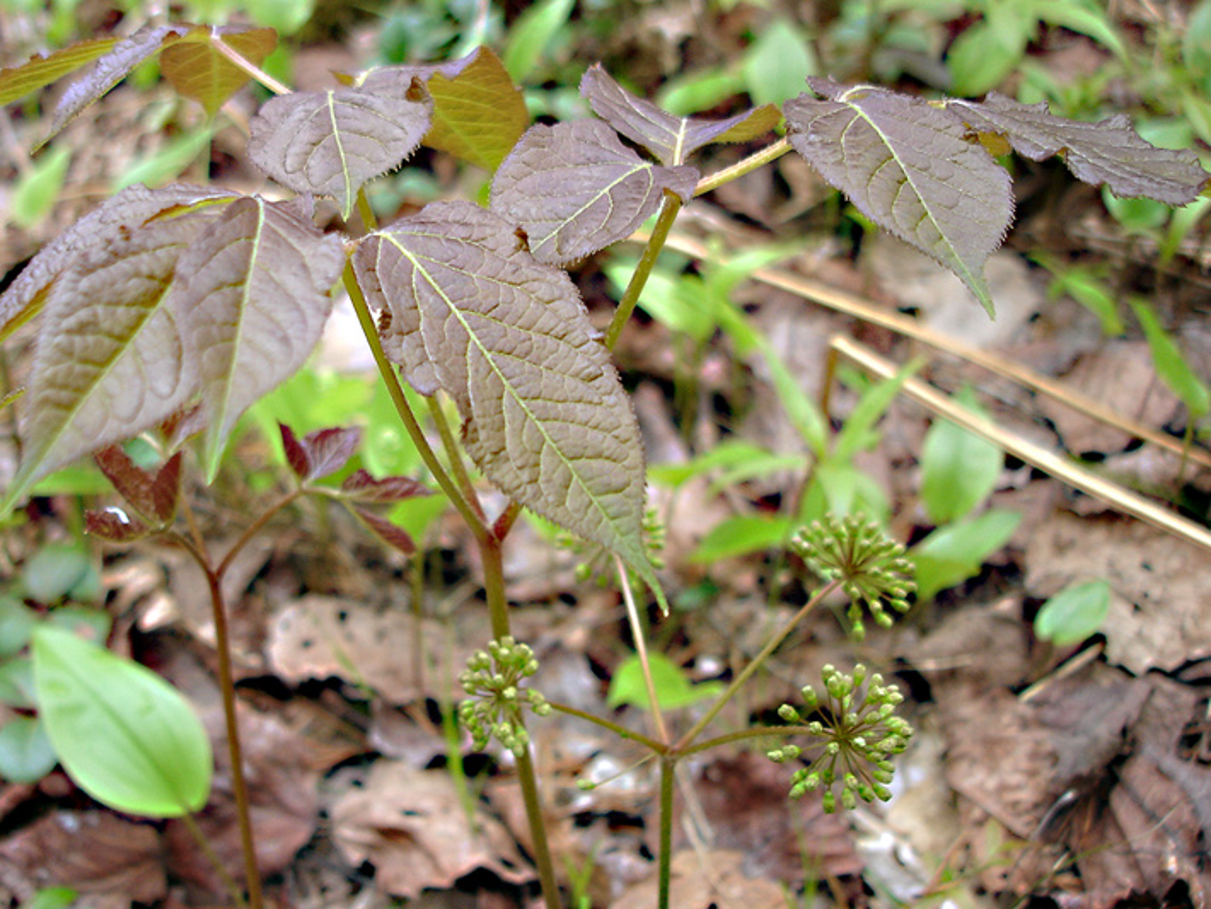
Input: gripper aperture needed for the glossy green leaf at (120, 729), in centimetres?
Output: 3.6 cm
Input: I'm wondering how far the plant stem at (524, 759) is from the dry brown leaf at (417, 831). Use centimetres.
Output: 10.5 cm
